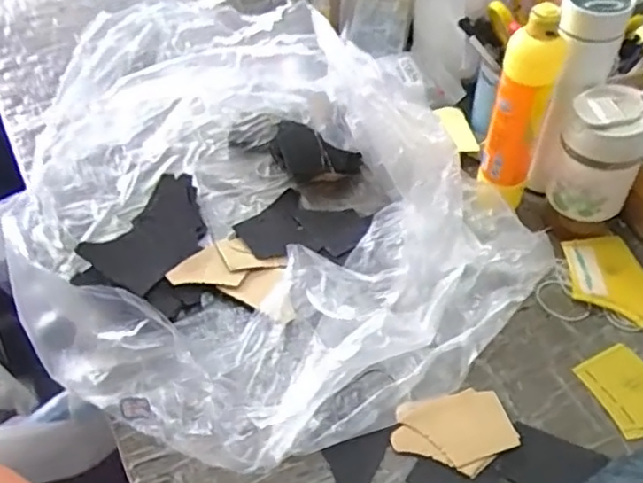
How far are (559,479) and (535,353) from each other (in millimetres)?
122

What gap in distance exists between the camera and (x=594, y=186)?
0.622m

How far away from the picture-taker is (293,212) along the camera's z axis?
0.714 metres

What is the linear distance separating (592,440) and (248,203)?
1.421ft

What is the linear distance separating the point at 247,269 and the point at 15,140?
379mm

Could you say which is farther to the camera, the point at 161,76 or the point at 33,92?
the point at 33,92

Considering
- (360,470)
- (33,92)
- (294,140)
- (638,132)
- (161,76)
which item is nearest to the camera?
(360,470)

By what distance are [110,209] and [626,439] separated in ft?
1.897

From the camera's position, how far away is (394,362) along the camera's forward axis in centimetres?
57.7

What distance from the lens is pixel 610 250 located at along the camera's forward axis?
657mm

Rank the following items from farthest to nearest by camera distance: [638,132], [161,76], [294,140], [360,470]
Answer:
1. [294,140]
2. [161,76]
3. [638,132]
4. [360,470]

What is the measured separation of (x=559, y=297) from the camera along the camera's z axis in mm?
638

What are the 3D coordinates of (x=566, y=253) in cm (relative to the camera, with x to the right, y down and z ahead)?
(26.4, 1.2, 66.8)

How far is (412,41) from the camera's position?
0.906 metres

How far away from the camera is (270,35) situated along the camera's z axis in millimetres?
655

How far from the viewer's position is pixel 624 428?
0.538m

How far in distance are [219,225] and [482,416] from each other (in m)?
0.350

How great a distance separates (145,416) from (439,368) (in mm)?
260

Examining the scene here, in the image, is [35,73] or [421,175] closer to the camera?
[421,175]

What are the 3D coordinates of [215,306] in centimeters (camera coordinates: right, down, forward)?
(-10.7, 6.5, 62.5)

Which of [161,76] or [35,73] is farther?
[35,73]

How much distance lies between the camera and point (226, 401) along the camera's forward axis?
0.516 meters

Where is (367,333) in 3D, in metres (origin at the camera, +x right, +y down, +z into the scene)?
(0.037, 0.075, 0.503)
